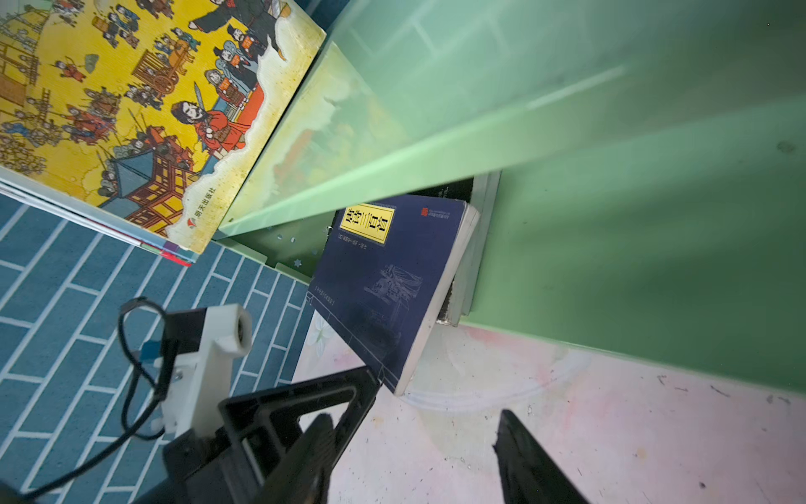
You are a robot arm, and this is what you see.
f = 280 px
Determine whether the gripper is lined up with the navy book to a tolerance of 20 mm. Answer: yes
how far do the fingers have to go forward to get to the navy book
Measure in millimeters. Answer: Still 125 mm.
